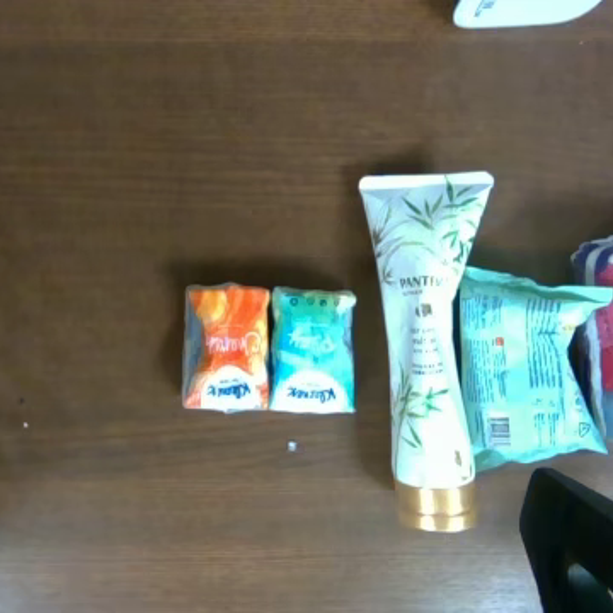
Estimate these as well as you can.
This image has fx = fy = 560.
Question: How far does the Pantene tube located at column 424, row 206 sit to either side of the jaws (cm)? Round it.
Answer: 10 centimeters to the right, more or less.

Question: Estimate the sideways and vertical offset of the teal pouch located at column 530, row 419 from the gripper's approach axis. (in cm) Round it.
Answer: Move 17 centimeters to the right and 13 centimeters down.

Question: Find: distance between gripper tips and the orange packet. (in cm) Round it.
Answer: I'd put it at 24 centimeters.

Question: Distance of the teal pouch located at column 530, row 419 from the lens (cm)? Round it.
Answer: The depth is 33 centimeters.

